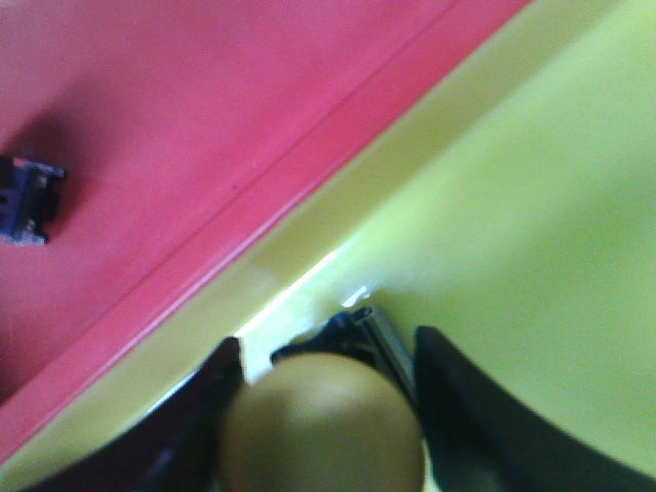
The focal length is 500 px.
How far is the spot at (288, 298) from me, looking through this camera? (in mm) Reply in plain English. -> Looking through the camera, the spot at (288, 298) is about 172 mm away.
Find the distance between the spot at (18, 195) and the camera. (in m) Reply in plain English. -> The spot at (18, 195) lies at roughly 0.170 m from the camera.
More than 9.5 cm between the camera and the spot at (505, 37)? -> yes
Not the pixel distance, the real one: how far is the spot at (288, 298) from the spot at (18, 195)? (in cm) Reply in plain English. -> The segment joining the spot at (288, 298) and the spot at (18, 195) has a length of 9.6 cm.
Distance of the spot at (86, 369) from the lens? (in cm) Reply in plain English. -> The spot at (86, 369) sits 15.0 cm from the camera.
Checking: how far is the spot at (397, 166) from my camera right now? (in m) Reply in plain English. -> The range from the camera to the spot at (397, 166) is 0.157 m.
